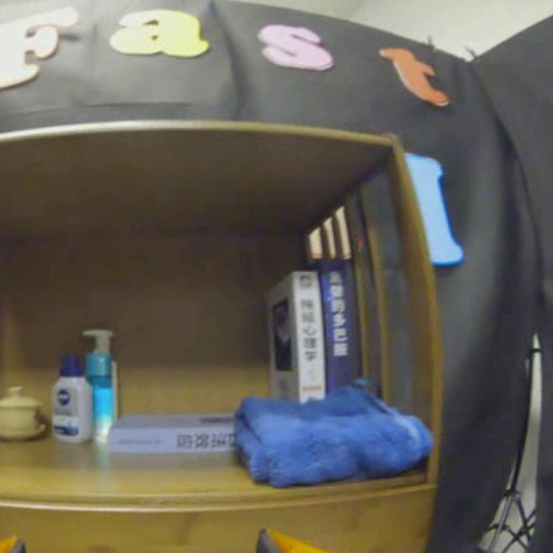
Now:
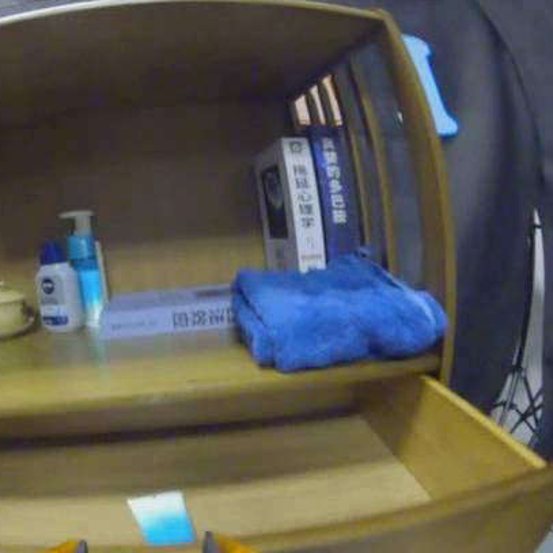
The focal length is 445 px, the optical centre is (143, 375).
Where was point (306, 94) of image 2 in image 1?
[320, 226]
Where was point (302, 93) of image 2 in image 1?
[316, 225]
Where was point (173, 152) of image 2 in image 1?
[194, 283]
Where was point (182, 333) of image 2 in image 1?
[185, 453]
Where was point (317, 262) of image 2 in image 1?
[316, 393]
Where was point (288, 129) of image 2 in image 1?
[301, 262]
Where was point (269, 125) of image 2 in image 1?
[284, 258]
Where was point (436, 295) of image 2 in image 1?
[423, 418]
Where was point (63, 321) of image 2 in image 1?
[72, 432]
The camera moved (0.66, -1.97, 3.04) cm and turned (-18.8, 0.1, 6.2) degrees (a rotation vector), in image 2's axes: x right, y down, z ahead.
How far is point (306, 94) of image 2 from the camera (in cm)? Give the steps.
Same point in image 1: (320, 226)
Lens distortion: too large to triangulate
Depth ≈ 48.1 cm
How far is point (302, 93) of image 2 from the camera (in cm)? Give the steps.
Same point in image 1: (316, 225)
Lens distortion: too large to triangulate
Depth ≈ 49.0 cm
